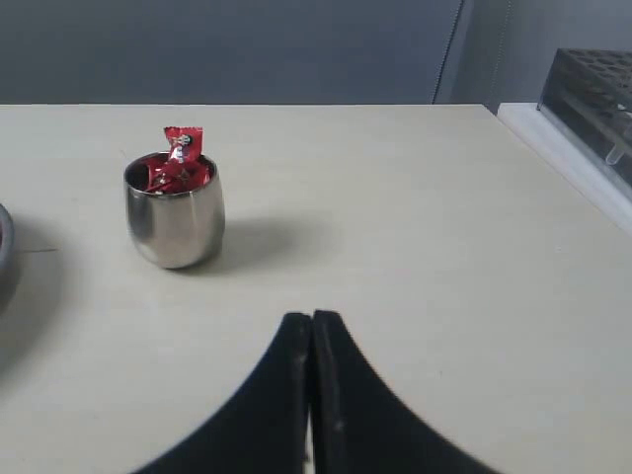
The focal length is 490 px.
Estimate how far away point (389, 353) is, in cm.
33.5
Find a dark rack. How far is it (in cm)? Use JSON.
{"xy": [592, 94], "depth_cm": 56.1}
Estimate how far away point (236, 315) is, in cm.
35.4
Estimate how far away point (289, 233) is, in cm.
43.4
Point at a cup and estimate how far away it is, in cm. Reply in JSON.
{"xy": [176, 222], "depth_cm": 35.0}
